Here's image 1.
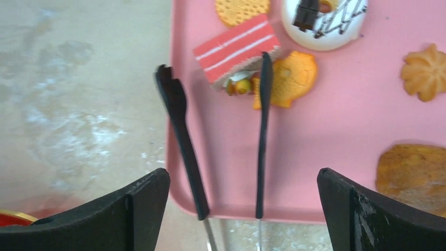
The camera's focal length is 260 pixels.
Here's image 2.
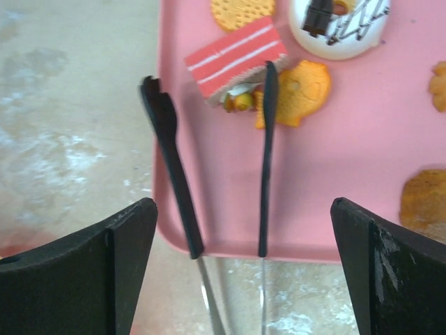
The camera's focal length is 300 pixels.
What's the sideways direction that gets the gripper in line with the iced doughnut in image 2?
right

